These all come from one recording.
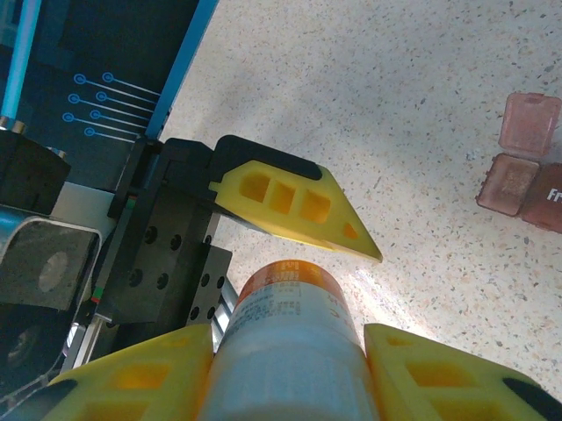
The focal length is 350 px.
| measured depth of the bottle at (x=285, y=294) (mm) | 104 |
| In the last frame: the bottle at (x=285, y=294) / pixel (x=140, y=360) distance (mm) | 45 |
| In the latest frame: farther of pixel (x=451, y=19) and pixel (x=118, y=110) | pixel (x=118, y=110) |
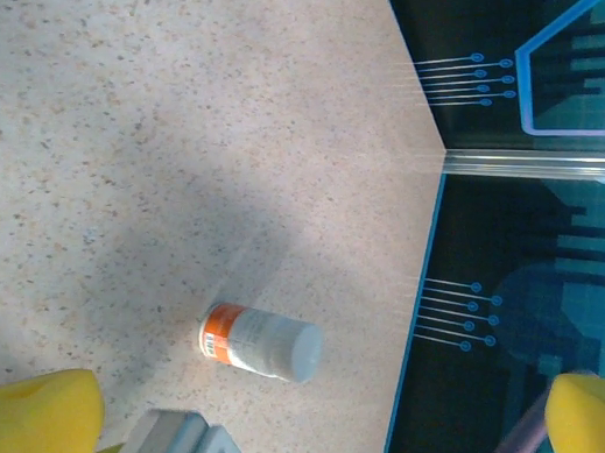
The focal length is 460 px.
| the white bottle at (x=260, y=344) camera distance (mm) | 305 |
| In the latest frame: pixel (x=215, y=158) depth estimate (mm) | 335 |
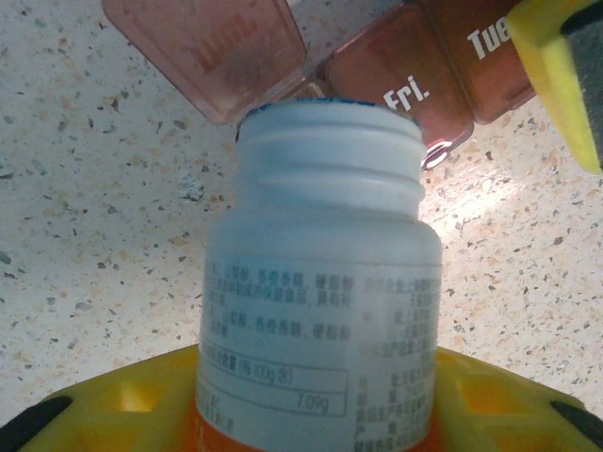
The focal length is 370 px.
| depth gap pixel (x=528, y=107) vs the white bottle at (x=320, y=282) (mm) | 69 |
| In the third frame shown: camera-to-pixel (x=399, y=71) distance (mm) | 91 |
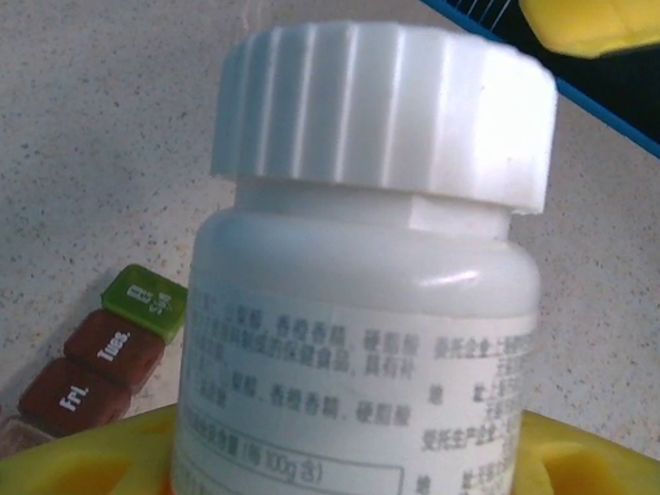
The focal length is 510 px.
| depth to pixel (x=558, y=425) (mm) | 74 |
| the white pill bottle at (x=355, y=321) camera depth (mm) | 48 |
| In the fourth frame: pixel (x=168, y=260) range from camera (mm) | 293 |
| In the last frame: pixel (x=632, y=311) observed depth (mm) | 393 |
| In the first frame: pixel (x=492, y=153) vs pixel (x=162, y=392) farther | pixel (x=492, y=153) |
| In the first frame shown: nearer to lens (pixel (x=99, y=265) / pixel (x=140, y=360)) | pixel (x=140, y=360) |
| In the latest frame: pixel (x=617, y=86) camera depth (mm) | 596 |
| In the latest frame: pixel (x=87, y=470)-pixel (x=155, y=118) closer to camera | pixel (x=87, y=470) |
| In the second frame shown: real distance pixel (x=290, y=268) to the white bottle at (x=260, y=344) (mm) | 140 |
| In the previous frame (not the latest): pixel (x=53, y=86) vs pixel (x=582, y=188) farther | pixel (x=582, y=188) |
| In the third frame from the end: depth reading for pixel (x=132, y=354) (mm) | 287 |
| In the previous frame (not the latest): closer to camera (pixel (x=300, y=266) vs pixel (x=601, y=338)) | pixel (x=300, y=266) |
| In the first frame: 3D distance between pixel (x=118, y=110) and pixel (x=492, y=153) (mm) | 612 |
